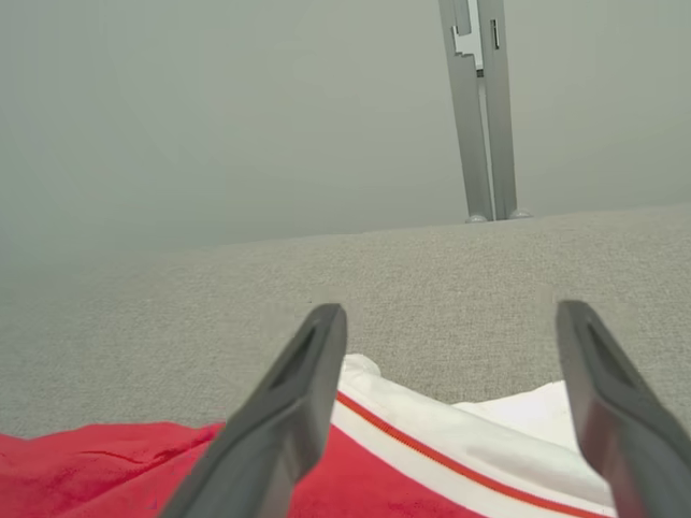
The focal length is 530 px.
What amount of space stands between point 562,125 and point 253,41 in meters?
0.433

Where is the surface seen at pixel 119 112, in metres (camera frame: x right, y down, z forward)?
(-0.332, -0.218, 0.851)

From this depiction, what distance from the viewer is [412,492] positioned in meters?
0.187

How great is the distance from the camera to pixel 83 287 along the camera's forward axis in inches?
21.25

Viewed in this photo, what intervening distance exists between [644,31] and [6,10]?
0.862 metres

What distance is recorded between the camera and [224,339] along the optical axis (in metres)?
0.387

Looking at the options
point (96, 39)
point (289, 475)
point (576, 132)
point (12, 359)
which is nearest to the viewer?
point (289, 475)

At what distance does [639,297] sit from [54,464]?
330 millimetres

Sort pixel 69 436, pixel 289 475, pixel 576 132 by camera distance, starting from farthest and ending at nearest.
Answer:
pixel 576 132
pixel 69 436
pixel 289 475

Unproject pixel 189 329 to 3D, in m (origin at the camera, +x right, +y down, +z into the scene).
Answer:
(-0.114, 0.053, 0.414)

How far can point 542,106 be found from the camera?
2.242 feet

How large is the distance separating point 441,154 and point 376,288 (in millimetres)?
410

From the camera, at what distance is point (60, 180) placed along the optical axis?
943mm

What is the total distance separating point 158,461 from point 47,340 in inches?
10.18

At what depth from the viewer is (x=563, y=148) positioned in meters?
0.702

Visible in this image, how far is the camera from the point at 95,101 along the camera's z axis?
2.796ft

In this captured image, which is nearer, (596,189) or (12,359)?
(12,359)

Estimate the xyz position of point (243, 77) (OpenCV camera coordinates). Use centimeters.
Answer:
(-13.9, -25.2, 77.3)

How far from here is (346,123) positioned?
76.7 centimetres

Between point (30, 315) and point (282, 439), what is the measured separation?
1.676ft

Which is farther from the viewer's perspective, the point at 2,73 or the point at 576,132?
the point at 2,73

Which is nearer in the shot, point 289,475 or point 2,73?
point 289,475

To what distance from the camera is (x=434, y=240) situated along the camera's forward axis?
0.464 meters
